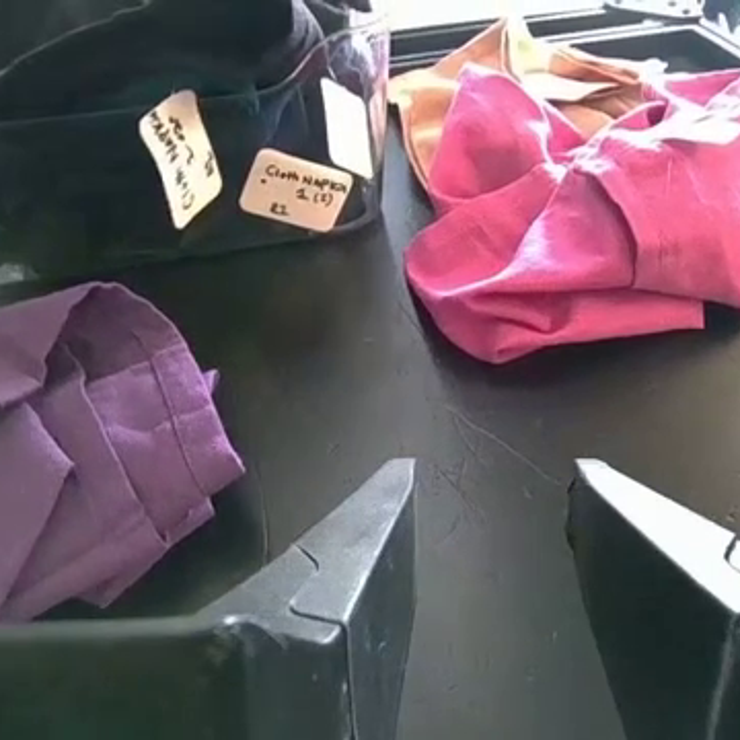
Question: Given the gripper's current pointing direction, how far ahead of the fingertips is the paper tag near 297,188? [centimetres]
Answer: 23.8 centimetres ahead.

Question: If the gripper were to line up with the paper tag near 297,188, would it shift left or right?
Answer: Left.

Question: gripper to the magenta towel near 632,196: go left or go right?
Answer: Hmm, right.

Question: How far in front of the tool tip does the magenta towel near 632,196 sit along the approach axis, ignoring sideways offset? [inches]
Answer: 7.2 inches more.

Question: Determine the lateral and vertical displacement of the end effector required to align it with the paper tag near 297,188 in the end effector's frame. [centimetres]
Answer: To line the gripper up with the paper tag near 297,188 in its own frame, it should move 8.0 centimetres to the left and 2.6 centimetres up.

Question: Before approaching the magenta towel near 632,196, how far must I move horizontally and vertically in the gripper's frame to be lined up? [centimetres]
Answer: Shift 6.8 centimetres to the right and 2.7 centimetres up.

